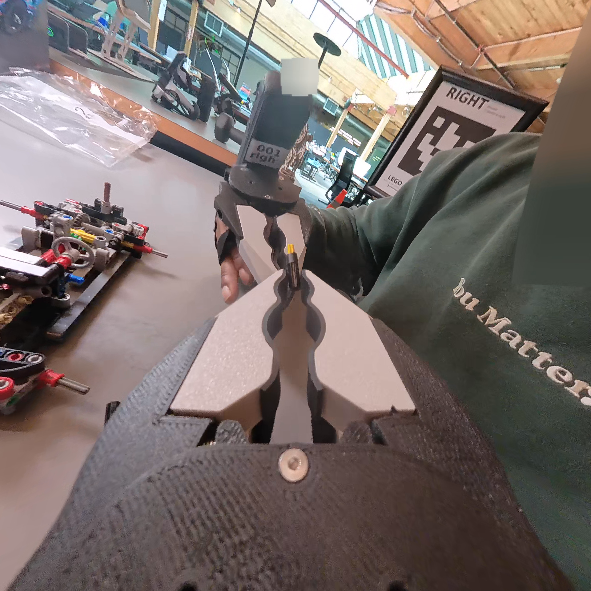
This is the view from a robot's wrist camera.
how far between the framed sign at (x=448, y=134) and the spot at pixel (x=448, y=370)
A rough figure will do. 0.64 m
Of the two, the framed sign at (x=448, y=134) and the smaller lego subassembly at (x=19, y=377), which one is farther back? the framed sign
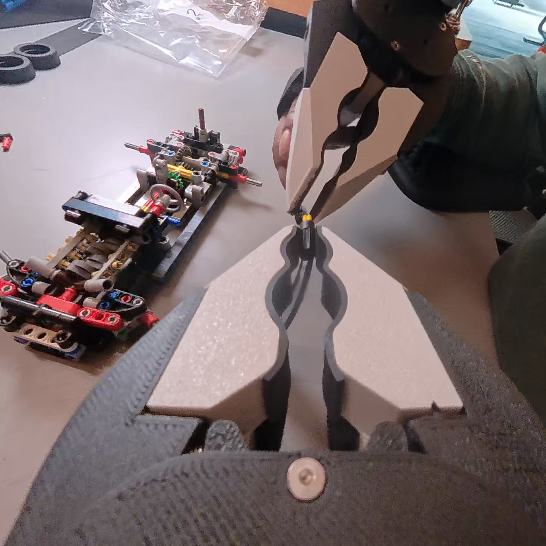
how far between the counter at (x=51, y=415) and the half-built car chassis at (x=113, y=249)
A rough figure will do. 0.10 m
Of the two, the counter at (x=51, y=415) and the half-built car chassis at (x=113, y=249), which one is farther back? the half-built car chassis
